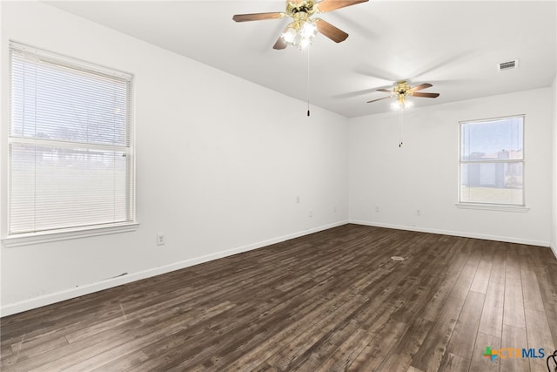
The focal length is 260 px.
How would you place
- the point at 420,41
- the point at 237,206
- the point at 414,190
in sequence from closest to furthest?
the point at 420,41
the point at 237,206
the point at 414,190

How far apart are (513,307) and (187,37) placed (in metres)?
4.27

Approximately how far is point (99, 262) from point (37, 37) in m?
2.18

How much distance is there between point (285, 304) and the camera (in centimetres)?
241

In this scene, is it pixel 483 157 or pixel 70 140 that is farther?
pixel 483 157

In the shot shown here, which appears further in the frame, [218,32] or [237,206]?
[237,206]

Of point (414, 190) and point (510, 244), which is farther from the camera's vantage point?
point (414, 190)

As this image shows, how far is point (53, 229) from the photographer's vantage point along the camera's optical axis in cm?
245

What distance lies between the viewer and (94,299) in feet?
8.22

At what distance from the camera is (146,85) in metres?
3.01

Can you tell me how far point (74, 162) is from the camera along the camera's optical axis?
2.58 meters

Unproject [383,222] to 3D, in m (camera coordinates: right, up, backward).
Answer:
(2.56, -0.89, -6.29)

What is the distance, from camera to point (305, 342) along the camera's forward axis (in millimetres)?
1847

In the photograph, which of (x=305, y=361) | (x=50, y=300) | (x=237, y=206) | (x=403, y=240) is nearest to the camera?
(x=305, y=361)

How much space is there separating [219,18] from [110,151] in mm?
1807

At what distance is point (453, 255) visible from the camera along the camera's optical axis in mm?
3959

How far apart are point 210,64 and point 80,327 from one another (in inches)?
128

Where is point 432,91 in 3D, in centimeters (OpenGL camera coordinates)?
(281, 171, -469)

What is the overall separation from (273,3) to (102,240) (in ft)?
9.47

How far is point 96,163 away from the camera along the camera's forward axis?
2.72 m

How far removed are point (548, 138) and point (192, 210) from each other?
599cm

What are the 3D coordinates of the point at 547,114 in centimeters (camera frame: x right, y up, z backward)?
(464, 123, -444)

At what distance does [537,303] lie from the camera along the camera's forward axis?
2.45m
